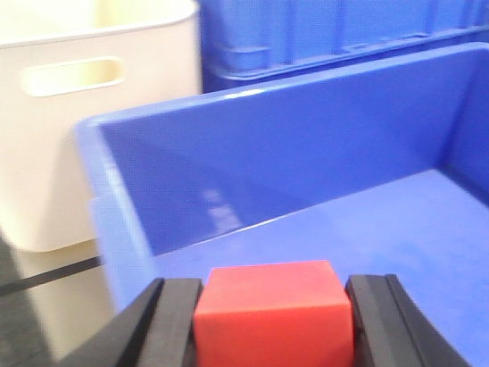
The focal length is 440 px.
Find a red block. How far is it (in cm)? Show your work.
Pixel: (274, 329)
Edges: (197, 347), (353, 344)
Size in the image = sqrt((353 - 197)^2 + (347 - 344)^2) = 156 px
Physical size ≈ 3.2 cm
Depth = focal length * physical size / size in the image = 440 * 3.2 / 156 = 9.0 cm
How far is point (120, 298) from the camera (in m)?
0.234
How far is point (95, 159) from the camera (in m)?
0.334
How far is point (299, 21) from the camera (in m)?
0.468
